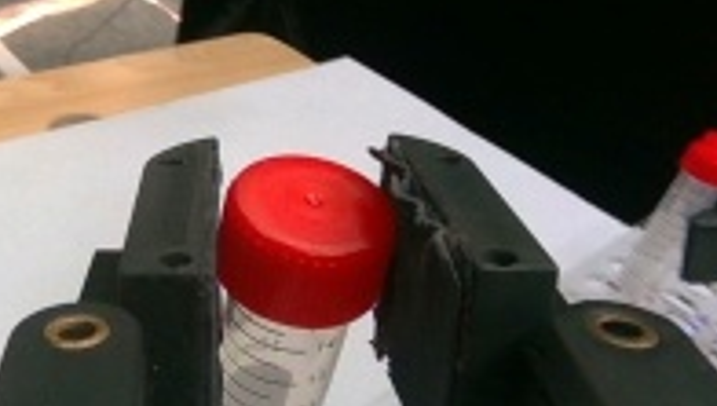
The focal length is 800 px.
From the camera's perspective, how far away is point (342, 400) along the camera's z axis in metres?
0.359

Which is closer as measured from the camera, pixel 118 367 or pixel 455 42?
pixel 118 367

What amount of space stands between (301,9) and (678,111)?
72.1 centimetres

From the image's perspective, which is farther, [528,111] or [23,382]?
[528,111]

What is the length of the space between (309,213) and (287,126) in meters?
0.461

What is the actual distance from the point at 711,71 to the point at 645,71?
8.0 centimetres

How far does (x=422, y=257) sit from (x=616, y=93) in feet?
3.647

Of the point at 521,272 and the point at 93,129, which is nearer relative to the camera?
the point at 521,272

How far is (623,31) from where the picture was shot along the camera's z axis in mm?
1103

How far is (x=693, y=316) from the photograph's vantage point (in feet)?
1.231

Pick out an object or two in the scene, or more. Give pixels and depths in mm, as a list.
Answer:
- red-capped tube (283,345): 92 mm

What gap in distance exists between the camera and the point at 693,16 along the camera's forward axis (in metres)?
1.044

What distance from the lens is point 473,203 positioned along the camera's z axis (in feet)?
0.291

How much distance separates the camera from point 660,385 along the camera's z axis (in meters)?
0.068

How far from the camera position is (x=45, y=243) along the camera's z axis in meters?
0.377

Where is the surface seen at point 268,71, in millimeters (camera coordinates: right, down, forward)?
(-76, -109, 652)

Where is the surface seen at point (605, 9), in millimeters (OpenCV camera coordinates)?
(320, -258, 1113)

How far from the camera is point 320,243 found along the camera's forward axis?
0.087 metres
